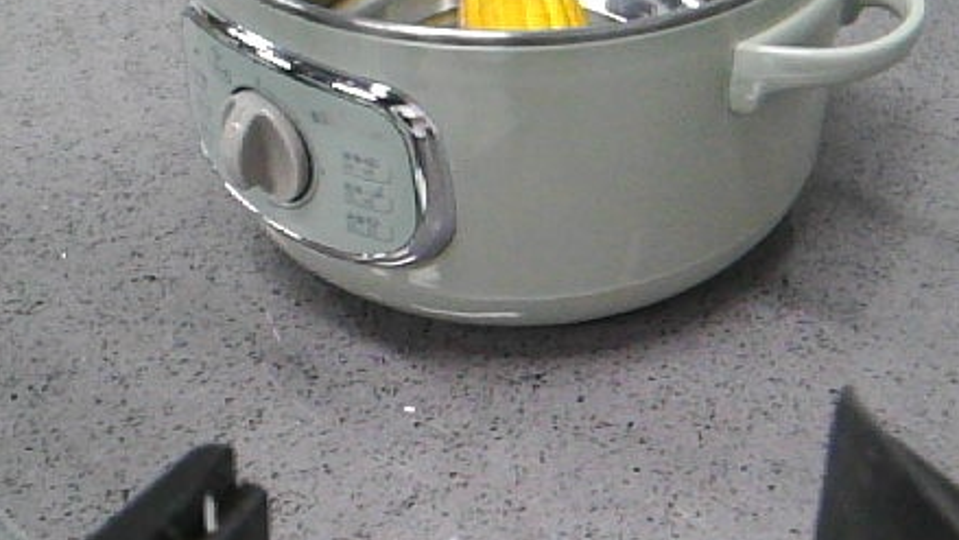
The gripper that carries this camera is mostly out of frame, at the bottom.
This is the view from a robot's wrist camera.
How far is the knob laterally from where the fingertips are? A rough figure will do. Answer: left by 9 cm
Is the closest approach of the TCP's axis to the pot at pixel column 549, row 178 within 2 cm? Answer yes or no. Answer: no
What's the approach-axis offset to the knob from the fingertips? A rough figure will do. Answer: 24 cm
Forward distance along the approach axis, fingertips to the pot? A rough figure will do. Answer: 22 cm
